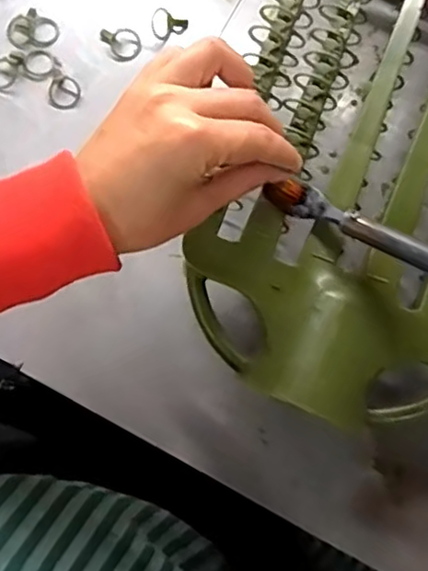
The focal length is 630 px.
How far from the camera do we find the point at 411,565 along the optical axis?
399mm

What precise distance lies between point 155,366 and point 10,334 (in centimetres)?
9.8

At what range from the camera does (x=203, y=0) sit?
0.48 m

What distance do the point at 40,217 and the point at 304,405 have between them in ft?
0.58

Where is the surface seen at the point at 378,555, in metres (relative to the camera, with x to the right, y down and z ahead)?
(0.101, 0.165, 0.402)

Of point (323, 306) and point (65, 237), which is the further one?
point (323, 306)

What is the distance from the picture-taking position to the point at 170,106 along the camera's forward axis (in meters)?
0.30

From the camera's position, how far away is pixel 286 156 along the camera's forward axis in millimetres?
336

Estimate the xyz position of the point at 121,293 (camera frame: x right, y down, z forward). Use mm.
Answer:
(-63, 5, 432)

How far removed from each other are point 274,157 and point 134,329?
0.16 meters

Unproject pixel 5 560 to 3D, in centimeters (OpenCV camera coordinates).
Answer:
(-10.3, 13.4, 32.4)

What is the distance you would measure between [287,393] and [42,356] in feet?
0.56

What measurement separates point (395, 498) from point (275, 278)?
0.16 metres

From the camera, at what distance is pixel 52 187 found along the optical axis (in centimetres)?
30.8

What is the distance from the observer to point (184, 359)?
0.43 m

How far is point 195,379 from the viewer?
425 millimetres

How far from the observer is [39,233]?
0.30 metres

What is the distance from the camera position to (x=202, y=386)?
0.42m

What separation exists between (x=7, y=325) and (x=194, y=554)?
7.49 inches
